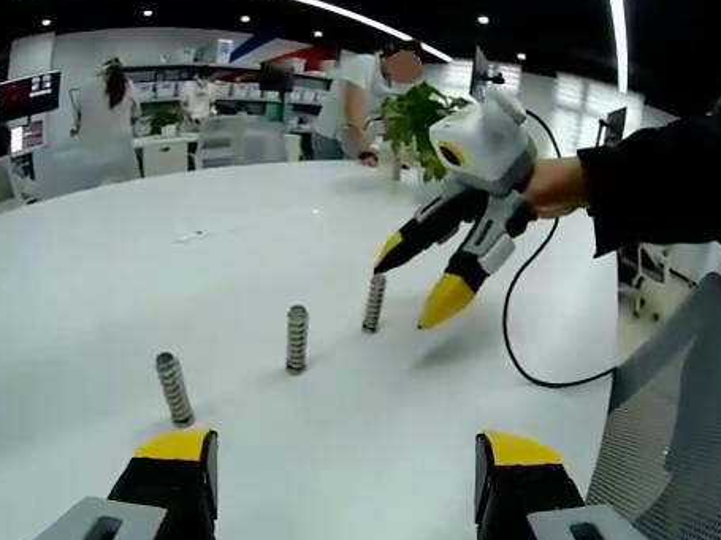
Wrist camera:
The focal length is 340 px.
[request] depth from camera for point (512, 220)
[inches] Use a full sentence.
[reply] The estimated depth of point (512, 220) from the camera is 9.9 inches.
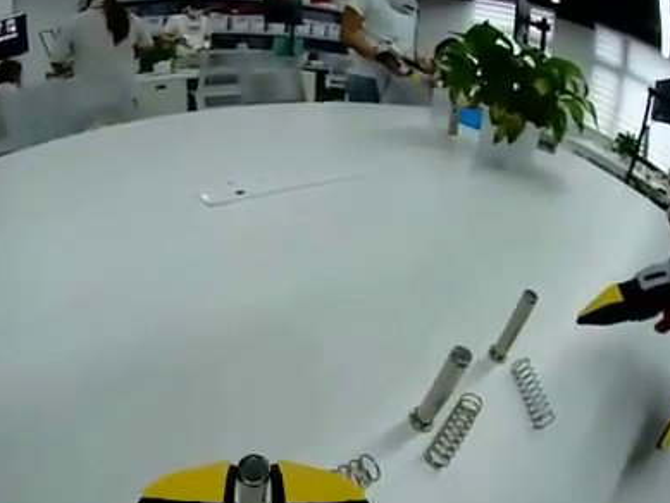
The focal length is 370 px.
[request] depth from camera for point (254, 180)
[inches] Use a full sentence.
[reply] The estimated depth of point (254, 180) from the camera is 18.7 inches.
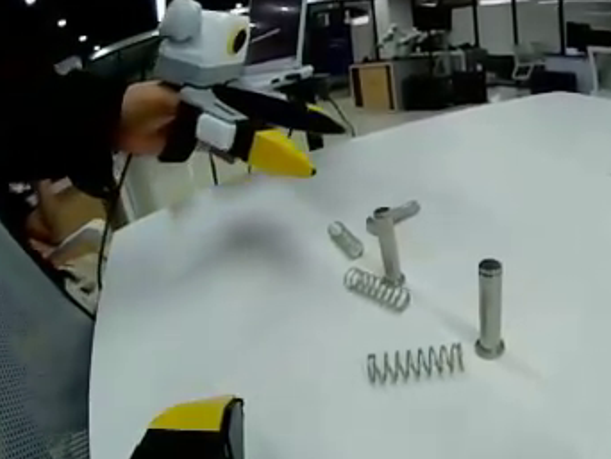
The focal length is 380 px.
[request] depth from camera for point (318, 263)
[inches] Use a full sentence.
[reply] The estimated depth of point (318, 263) from the camera is 12.7 inches.
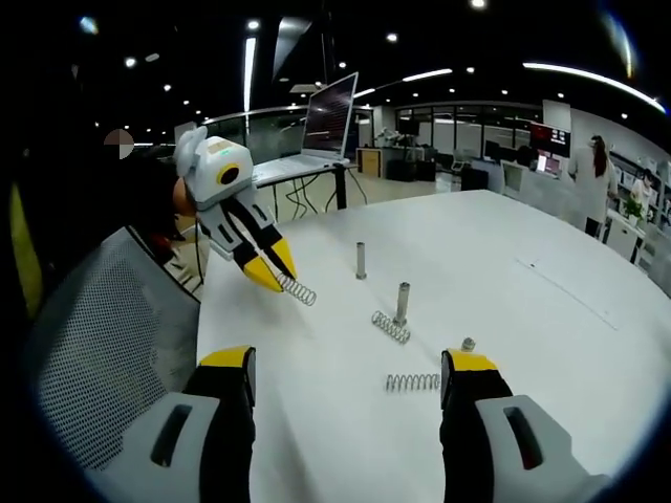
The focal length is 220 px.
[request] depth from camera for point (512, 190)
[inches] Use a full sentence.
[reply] The estimated depth of point (512, 190) from the camera is 67.9 inches.
